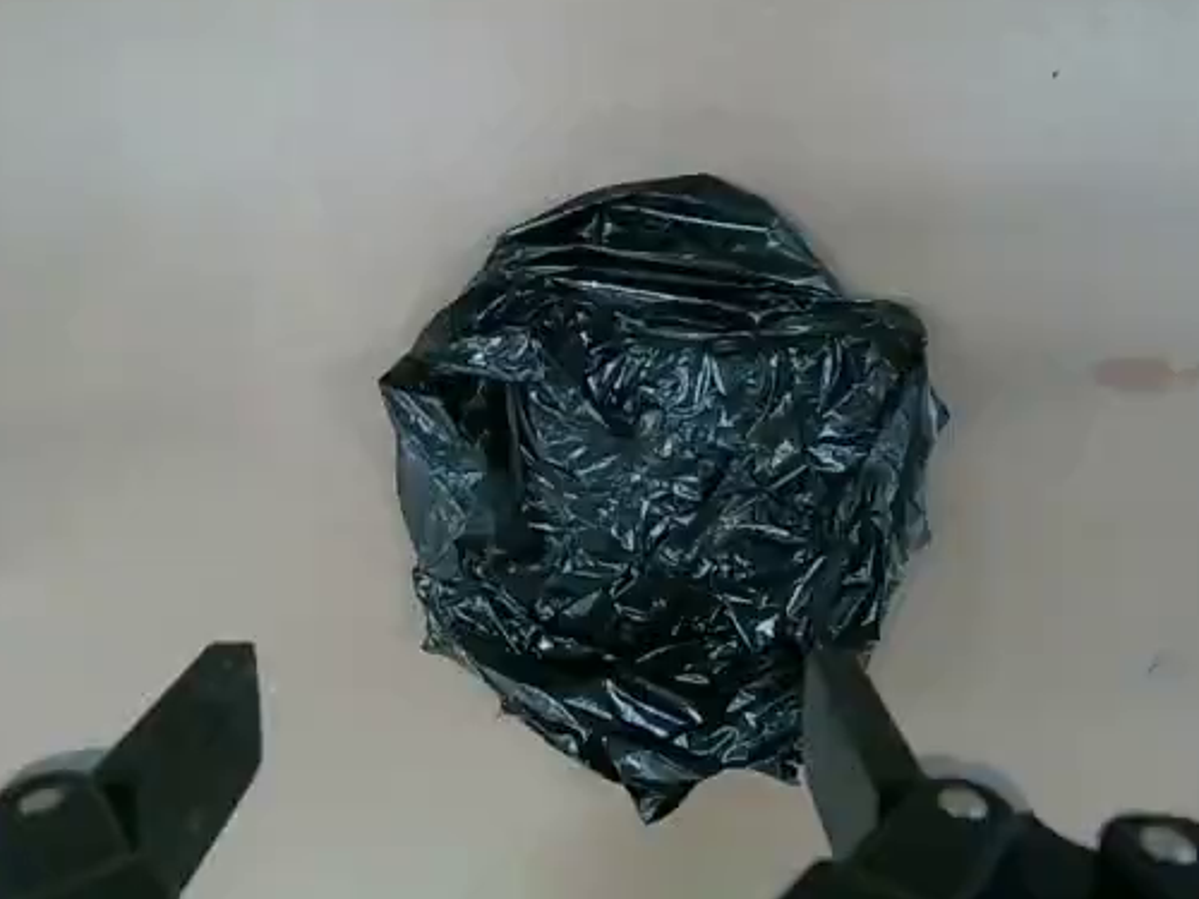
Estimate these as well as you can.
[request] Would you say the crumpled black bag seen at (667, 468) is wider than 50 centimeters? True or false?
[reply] false
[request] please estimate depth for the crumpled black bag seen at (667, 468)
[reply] 59.4 centimeters
